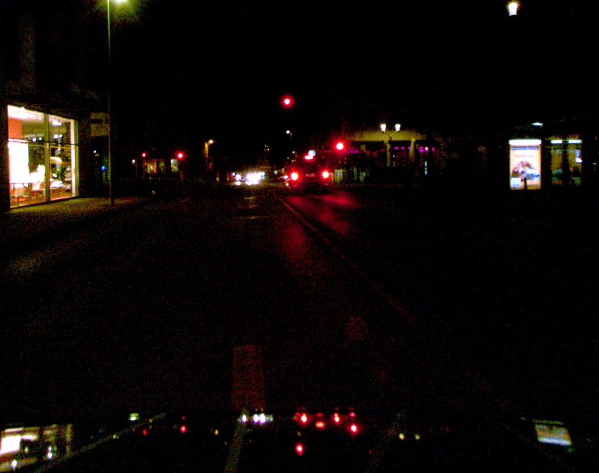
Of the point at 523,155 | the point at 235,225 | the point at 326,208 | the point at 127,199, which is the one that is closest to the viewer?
the point at 235,225

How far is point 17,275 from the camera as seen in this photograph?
7218 millimetres

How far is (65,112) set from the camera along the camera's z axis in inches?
678

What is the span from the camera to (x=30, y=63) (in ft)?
50.4

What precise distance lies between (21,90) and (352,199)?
44.4 feet

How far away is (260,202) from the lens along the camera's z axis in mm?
20488

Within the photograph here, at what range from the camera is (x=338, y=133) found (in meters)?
41.1

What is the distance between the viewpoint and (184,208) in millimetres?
18401

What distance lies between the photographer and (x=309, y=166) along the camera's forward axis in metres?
23.6

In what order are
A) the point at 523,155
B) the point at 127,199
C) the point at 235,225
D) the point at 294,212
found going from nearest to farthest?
the point at 235,225
the point at 294,212
the point at 523,155
the point at 127,199

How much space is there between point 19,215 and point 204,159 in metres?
50.4

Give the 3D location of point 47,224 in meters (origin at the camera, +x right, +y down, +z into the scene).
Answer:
(-7.03, -0.32, 12.46)

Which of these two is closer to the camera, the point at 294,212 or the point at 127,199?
the point at 294,212

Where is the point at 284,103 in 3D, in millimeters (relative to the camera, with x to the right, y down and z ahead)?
(-1154, -9540, 33071)

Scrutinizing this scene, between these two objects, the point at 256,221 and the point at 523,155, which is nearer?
the point at 256,221

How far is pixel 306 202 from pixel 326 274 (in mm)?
12725

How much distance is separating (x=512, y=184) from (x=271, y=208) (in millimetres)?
9119

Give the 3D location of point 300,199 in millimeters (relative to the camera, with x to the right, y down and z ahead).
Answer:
(-43, -1675, 21376)

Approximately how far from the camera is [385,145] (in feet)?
128

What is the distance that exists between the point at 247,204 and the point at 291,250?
10.6 m

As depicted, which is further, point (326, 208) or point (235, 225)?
point (326, 208)

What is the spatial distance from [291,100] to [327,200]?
595 inches

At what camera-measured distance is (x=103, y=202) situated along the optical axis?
19.1 m
